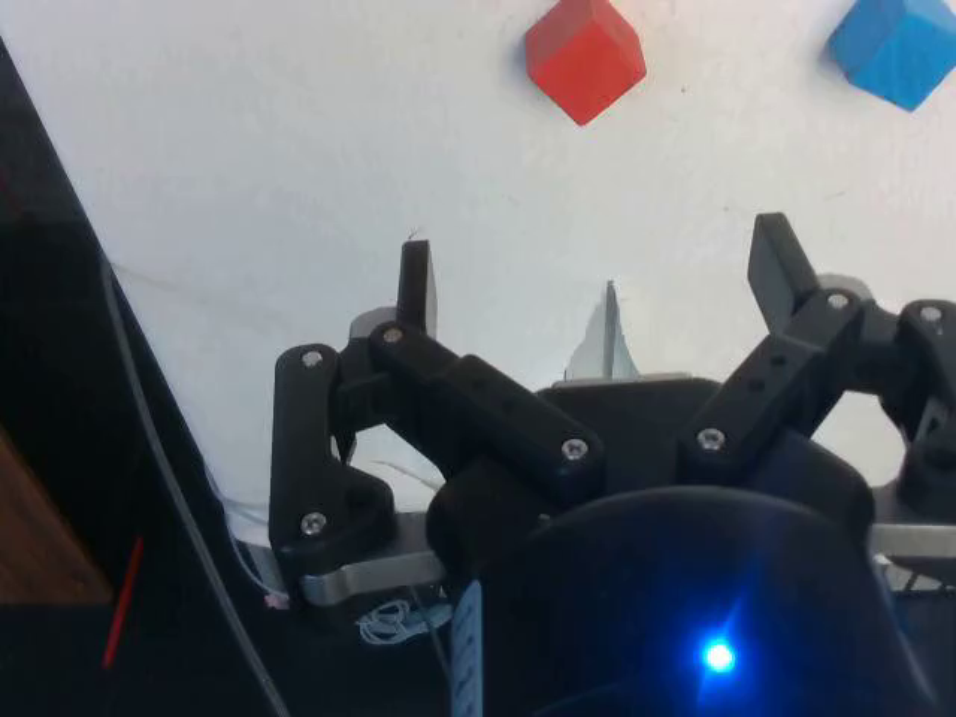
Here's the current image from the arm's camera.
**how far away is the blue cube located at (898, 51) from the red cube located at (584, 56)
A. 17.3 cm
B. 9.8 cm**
A.

